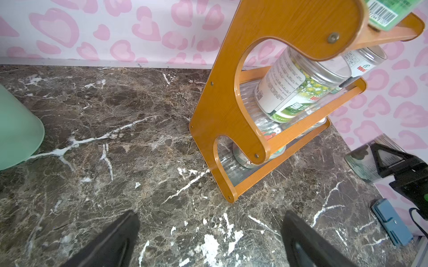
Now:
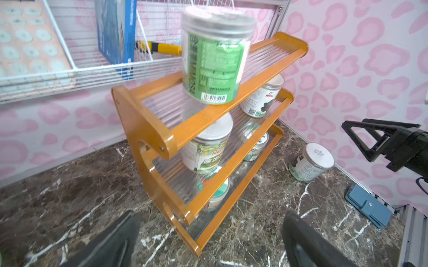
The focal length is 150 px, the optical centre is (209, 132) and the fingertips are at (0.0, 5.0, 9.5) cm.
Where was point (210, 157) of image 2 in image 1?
[303, 102]
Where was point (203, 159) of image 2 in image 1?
[294, 102]
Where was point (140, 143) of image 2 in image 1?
[249, 49]
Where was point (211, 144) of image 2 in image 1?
[325, 82]
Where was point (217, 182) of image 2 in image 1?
[287, 138]
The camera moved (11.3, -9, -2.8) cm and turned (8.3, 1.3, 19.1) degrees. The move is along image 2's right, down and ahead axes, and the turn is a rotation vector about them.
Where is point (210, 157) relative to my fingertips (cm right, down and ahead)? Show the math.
Same point in image 1: (303, 102)
Lens distortion: small
Corrected for the turn = (303, 102) rotated by (-8.3, -1.3, -19.1) degrees = (285, 97)
Parallax in x = 285 − 210 = 75 px
Pixels from centre = 285 − 209 = 76 px
Depth = (focal length × move right − pixels from centre × move ahead) / parallax = (150 × 11.3 − 76 × (-2.8)) / 75 = (1695 − (-212.8)) / 75 = 1907.8 / 75 = 25.4 cm
Right of the camera ≈ 0.2 cm
Down from the camera ≈ 4.0 cm
Offset = (right, down, depth) − fingertips = (0.2, 4.0, 25.4) − (0.0, 5.0, 9.5) = (0.2, -1.0, 15.9) cm
Between the fingers? no
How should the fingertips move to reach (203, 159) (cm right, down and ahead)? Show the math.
Same point in image 1: (294, 102)
Lens distortion: small
Corrected for the turn = (294, 102) rotated by (-8.3, -1.3, -19.1) degrees = (277, 100)
Parallax in x = 277 − 203 = 74 px
Pixels from centre = 277 − 209 = 68 px
Depth = (focal length × move right − pixels from centre × move ahead) / parallax = (150 × 11.3 − 68 × (-2.8)) / 74 = (1695 − (-190.4)) / 74 = 1885.4 / 74 = 25.5 cm
Right of the camera ≈ -1.0 cm
Down from the camera ≈ 4.3 cm
Offset = (right, down, depth) − fingertips = (-1.0, 4.3, 25.5) − (0.0, 5.0, 9.5) = (-1.0, -0.7, 16.0) cm
Between the fingers? no
